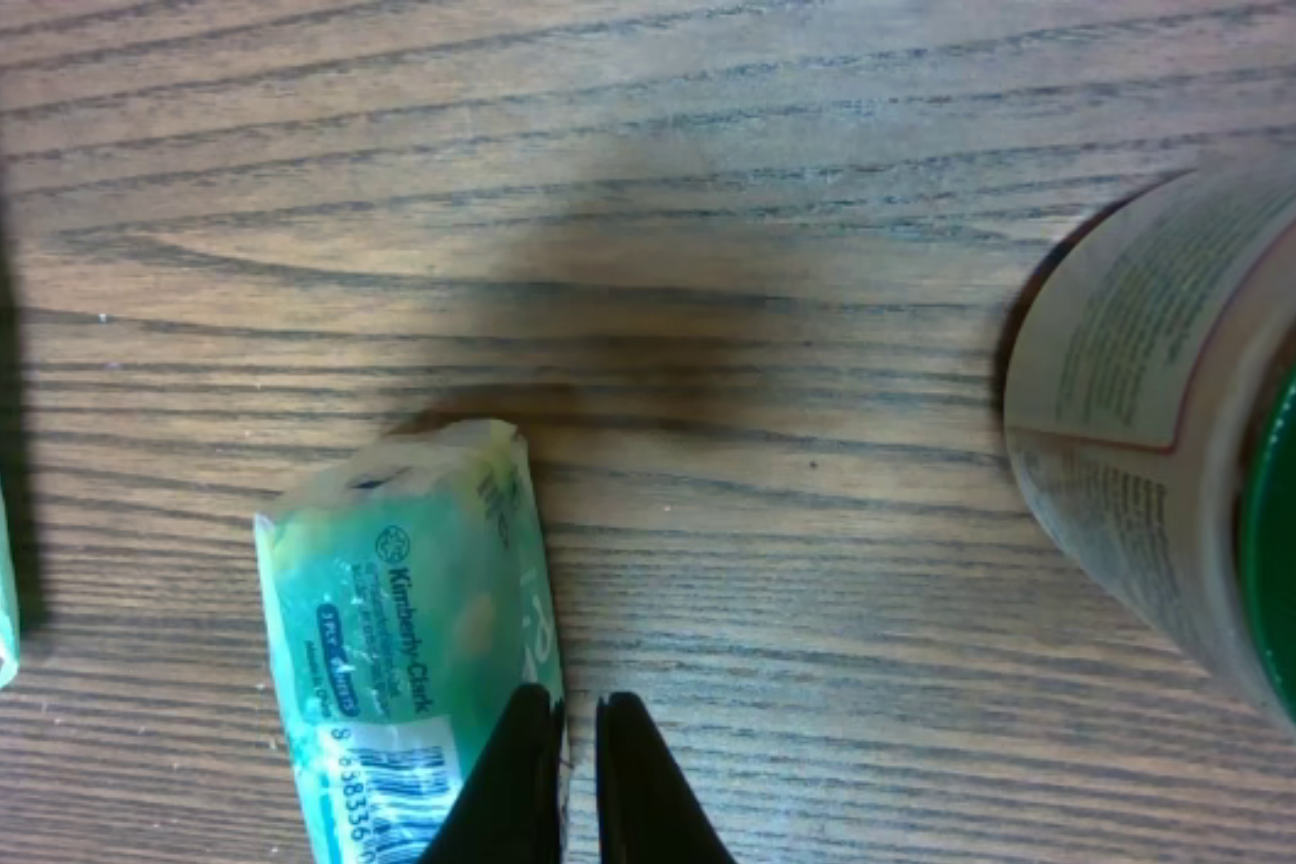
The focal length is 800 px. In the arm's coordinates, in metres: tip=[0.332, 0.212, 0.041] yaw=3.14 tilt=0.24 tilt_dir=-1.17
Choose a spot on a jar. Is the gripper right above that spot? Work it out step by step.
Jar: at (1223, 420)
Where the gripper would land: (628, 576)
Error right in the image ≈ 0.057 m
Error up in the image ≈ 0.041 m
Image right, in the arm's axes = (cos(yaw), sin(yaw)) = (cos(3.14), sin(3.14)) = (-1.000, 0.002)
Image up, in the arm's axes = (-sin(yaw), cos(yaw)) = (-0.002, -1.000)
Move = error right · image right + error up · image up = 0.057 · (-1.000, 0.002) + 0.041 · (-0.002, -1.000) = (-0.057, -0.041) m
Target = tip + move = (0.332, 0.212) + (-0.057, -0.041) = (0.275, 0.171) m
Length of the move = √((-0.057)² + (-0.041)²) = 0.070 m
Lined up (within 0.02 m)? 0.070 ≥ 0.02, so no
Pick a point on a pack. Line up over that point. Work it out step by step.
Pack: at (401, 641)
Where the gripper would land: (628, 576)
Error right in the image ≈ -0.023 m
Error up in the image ≈ 0.012 m, after correcting for the viewing angle (in raw pixels, the point is below the landing spot)
Image right, in the arm's axes = (cos(yaw), sin(yaw)) = (cos(3.14), sin(3.14)) = (-1.000, 0.002)
Image up, in the arm's axes = (-sin(yaw), cos(yaw)) = (-0.002, -1.000)
Move = error right · image right + error up · image up = -0.023 · (-1.000, 0.002) + 0.012 · (-0.002, -1.000) = (0.023, -0.012) m
Target = tip + move = (0.332, 0.212) + (0.023, -0.012) = (0.355, 0.200) m
Length of the move = √(0.023² + (-0.012)²) = 0.026 m
Lined up before the move (within 0.02 m)? 0.026 ≥ 0.02, so no
